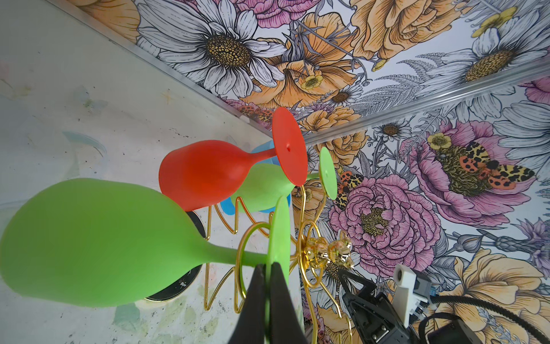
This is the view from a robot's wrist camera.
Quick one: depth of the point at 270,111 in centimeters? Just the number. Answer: 70.7
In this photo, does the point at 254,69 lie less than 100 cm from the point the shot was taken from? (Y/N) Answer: Y
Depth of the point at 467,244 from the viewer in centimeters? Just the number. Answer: 59.0
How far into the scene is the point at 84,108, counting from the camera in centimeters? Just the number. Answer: 31.0
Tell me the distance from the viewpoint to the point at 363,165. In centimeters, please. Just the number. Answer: 79.2
